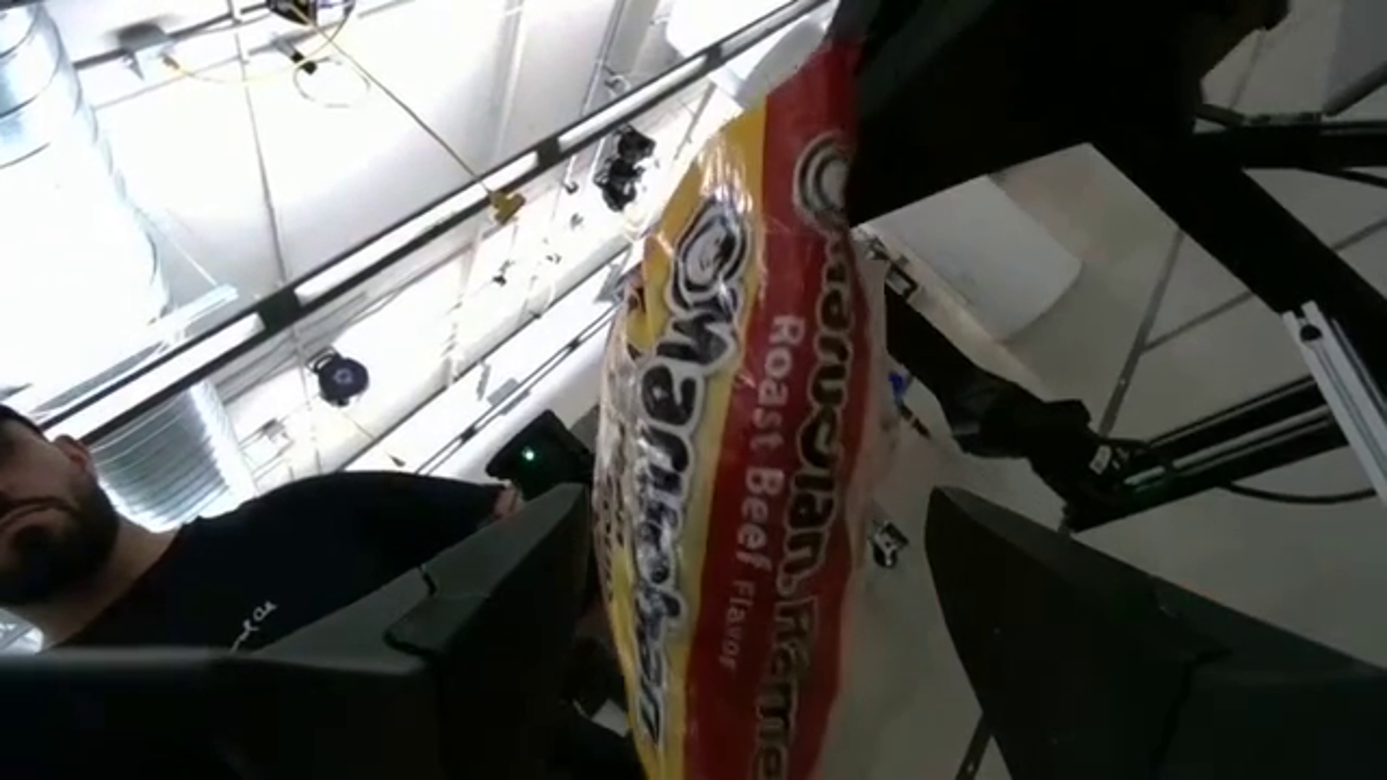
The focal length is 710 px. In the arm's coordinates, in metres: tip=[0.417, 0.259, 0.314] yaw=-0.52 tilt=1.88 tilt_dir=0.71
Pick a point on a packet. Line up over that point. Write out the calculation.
Packet: pixel (748, 391)
Where the gripper would land: (760, 512)
Offset right in the picture ≈ 0.012 m
Offset up in the picture ≈ -0.002 m
Picture right, in the arm's axes = (cos(yaw), sin(yaw)) = (cos(-0.52), sin(-0.52)) = (0.868, -0.497)
Picture up, in the arm's axes = (-sin(yaw), cos(yaw)) = (0.497, 0.868)
Move = offset right * picture right + offset up * picture up = 0.012 * (0.868, -0.497) + (-0.002) * (0.497, 0.868) = (0.009, -0.008) m
Target = tip + move = (0.417, 0.259) + (0.009, -0.008) = (0.426, 0.251) m
Distance to move = sqrt(0.009^2 + (-0.008)^2) = 0.012 m
Lined up before the move (within 0.02 m)? 0.012 < 0.02, so yes
